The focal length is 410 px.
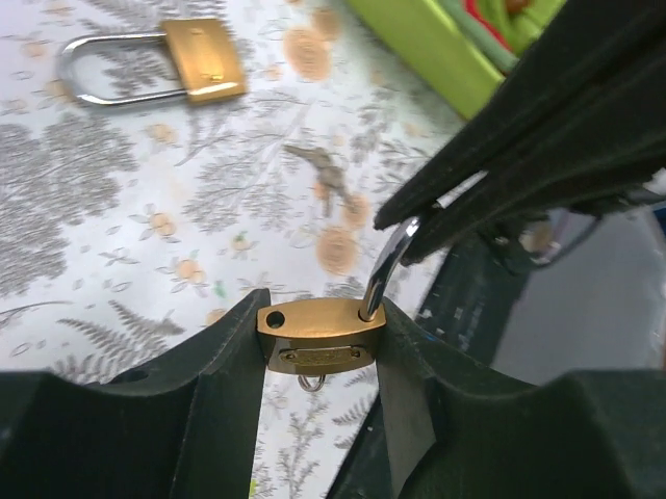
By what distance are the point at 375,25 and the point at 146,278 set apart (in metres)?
0.308

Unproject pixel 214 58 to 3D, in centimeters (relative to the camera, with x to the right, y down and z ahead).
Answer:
(-7.7, -13.6, 28.4)

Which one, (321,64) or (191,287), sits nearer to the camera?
(191,287)

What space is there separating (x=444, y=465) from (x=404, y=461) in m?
0.034

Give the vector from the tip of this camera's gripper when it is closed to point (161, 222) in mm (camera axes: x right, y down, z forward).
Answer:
(-106, -38, 120)

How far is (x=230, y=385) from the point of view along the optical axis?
9.3 centimetres

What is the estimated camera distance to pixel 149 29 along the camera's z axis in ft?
0.907

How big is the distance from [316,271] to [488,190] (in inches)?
9.94

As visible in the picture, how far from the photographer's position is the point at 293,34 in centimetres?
34.5

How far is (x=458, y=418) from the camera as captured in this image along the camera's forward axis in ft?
0.190

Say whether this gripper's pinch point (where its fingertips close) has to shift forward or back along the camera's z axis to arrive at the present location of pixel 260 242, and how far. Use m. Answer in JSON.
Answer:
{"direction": "forward", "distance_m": 0.160}

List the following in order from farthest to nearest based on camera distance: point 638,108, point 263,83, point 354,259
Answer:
point 354,259
point 263,83
point 638,108

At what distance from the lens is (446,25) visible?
33.7 cm

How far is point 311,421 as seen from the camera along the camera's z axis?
31.9 centimetres

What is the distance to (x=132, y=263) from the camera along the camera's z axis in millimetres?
256

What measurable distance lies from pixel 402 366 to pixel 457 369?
0.065 ft

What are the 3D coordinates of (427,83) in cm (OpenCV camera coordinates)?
(10.9, -18.0, 43.2)

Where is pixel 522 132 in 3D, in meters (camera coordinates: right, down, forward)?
(0.040, -0.025, 0.082)

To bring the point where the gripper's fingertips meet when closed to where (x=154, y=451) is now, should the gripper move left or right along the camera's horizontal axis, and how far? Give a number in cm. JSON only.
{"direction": "left", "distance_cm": 2.2}

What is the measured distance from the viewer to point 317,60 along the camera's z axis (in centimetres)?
35.8

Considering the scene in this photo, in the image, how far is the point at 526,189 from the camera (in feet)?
0.277

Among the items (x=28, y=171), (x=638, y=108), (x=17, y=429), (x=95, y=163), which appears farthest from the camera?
(x=95, y=163)

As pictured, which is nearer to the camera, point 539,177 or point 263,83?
point 539,177

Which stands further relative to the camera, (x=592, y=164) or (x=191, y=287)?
(x=191, y=287)

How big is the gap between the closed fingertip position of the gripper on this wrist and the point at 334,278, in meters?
0.195

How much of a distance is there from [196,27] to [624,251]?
0.770 m

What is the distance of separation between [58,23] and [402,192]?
0.264m
